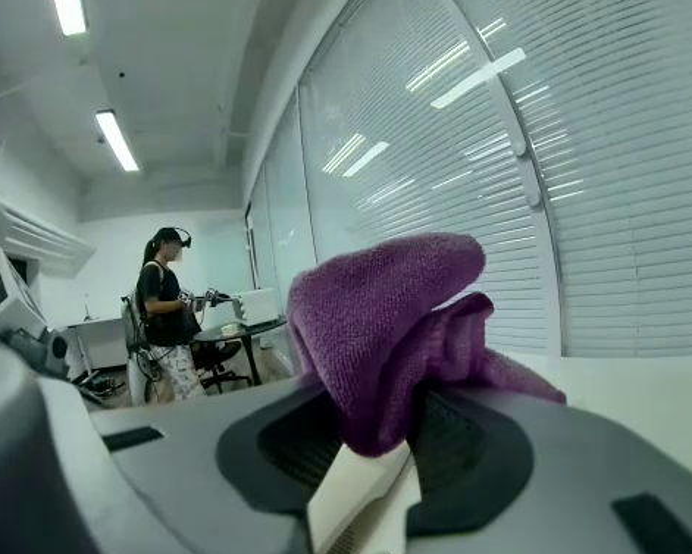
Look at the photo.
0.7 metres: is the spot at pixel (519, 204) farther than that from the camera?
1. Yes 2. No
2.
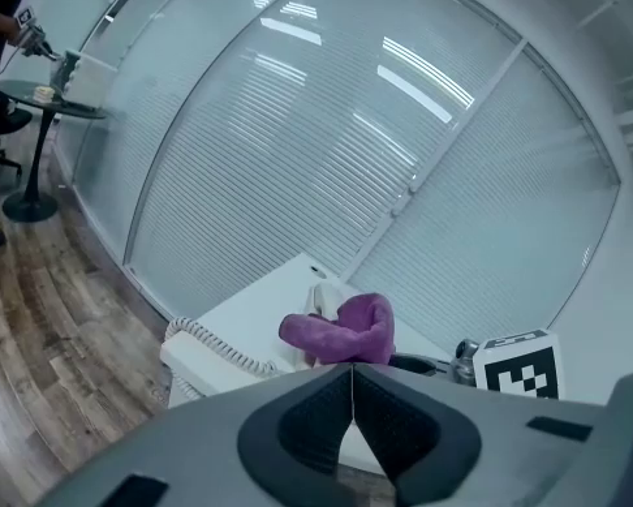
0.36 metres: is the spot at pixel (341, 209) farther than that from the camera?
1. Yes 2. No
1.
